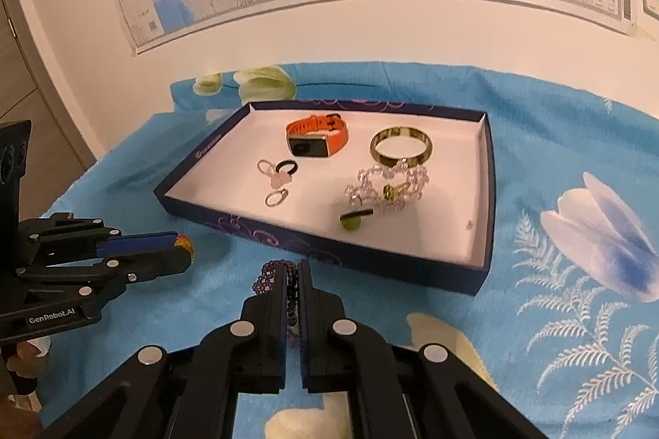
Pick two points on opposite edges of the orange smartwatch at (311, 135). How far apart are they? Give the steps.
Physical size: about 6.3 cm
Opposite edges: (287, 137), (348, 134)
Size in pixels = sqrt((348 - 287)^2 + (137 - 134)^2) = 61 px
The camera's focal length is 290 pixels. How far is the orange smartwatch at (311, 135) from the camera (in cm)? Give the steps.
Distance from the camera = focal length * physical size / size in pixels = 290 * 6.3 / 61 = 30.0 cm
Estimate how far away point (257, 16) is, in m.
0.394
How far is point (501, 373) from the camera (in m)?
0.110
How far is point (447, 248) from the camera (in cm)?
18.2
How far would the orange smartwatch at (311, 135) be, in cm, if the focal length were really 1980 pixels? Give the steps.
Distance from the camera = focal length * physical size / size in pixels = 1980 * 6.3 / 61 = 204.5 cm
